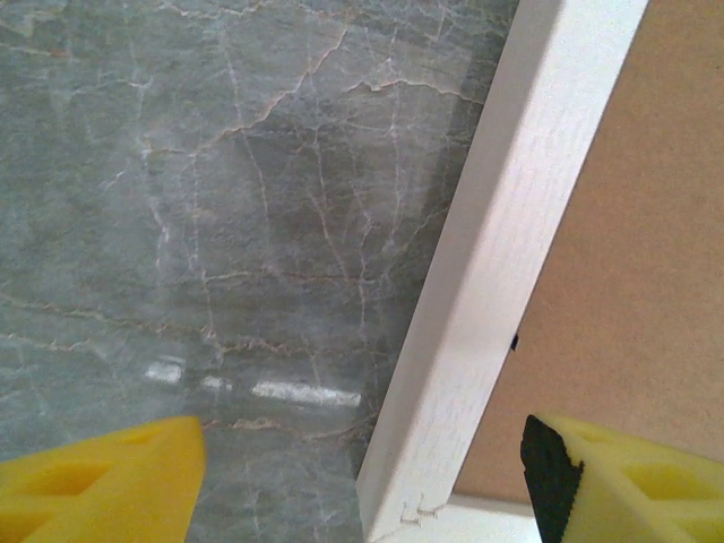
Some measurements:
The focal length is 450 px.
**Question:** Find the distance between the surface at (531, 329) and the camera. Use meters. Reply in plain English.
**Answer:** The depth at the surface at (531, 329) is 0.140 metres.

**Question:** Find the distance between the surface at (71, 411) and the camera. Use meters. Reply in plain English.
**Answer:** The depth at the surface at (71, 411) is 0.130 metres.

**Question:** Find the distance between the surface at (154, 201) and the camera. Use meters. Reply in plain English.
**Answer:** The depth at the surface at (154, 201) is 0.116 metres.

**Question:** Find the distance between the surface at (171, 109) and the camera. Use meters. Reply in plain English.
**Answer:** The depth at the surface at (171, 109) is 0.111 metres.

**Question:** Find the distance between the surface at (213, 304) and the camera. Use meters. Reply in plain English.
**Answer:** The depth at the surface at (213, 304) is 0.126 metres.

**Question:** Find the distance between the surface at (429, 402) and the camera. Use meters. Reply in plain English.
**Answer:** The depth at the surface at (429, 402) is 0.117 metres.

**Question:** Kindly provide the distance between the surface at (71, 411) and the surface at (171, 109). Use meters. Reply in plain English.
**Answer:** The segment joining the surface at (71, 411) and the surface at (171, 109) has a length of 0.092 metres.

